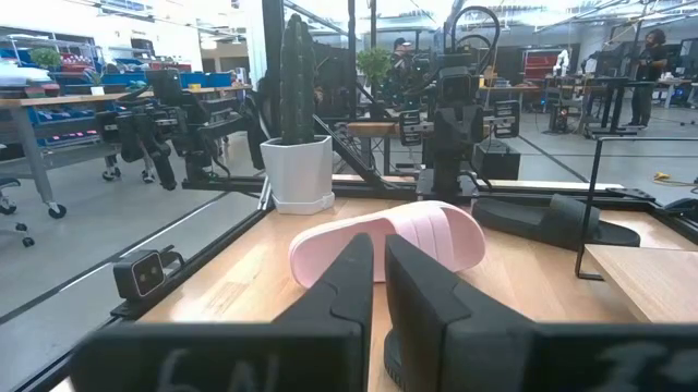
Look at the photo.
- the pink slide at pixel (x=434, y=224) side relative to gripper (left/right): right
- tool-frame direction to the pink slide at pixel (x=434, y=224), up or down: down
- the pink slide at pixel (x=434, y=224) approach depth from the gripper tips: 29.0 cm
